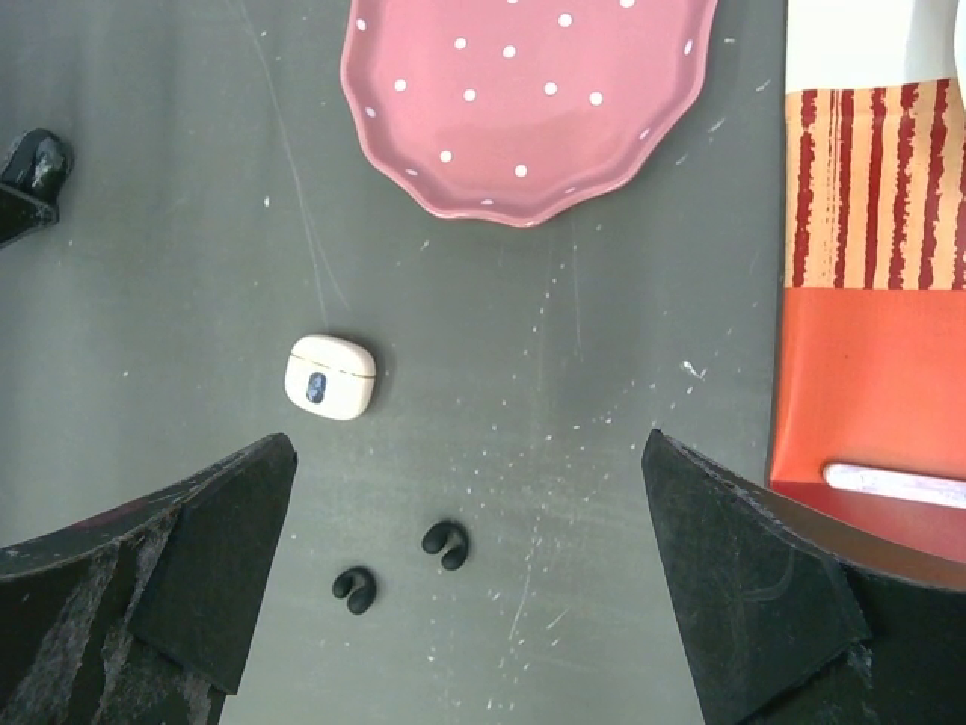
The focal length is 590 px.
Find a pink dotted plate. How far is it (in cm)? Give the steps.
Pixel: (527, 98)
Edges: (352, 114), (682, 114)
Span in the image = 682 - 352 = 330 px
Actual span ≈ 17.5 cm
Distance from the camera = focal length × actual span / span in the image = 590 × 17.5 / 330 = 31.3 cm
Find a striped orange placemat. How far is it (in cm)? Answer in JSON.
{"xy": [868, 349], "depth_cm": 27.0}
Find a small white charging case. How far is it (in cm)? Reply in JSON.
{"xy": [328, 375], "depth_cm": 33.3}
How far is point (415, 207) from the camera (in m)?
0.34
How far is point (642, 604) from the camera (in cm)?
30.7
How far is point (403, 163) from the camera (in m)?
0.33
